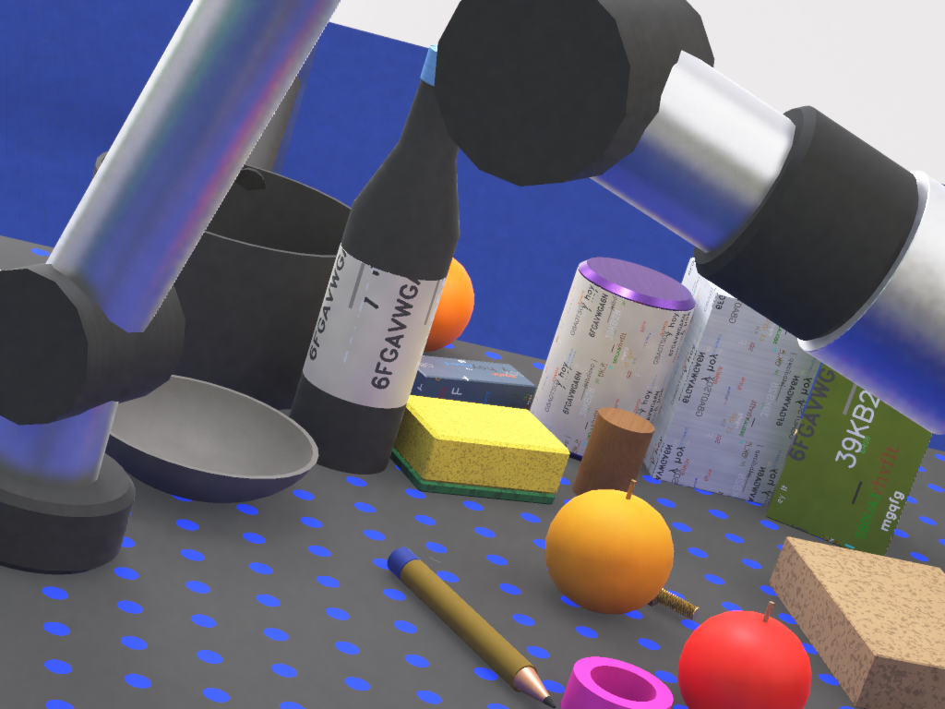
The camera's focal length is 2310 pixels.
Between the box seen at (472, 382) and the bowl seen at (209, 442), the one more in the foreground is the bowl.
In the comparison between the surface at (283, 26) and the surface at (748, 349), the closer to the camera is the surface at (283, 26).
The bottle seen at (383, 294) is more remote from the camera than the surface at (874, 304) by 0.46 m.
